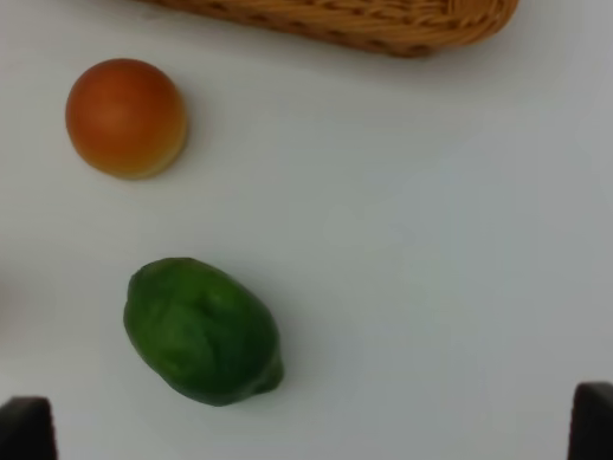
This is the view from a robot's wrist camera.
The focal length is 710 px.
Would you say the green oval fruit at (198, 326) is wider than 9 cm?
no
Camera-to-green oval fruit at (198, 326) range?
32.1 cm
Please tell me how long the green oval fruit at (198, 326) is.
8.5 cm
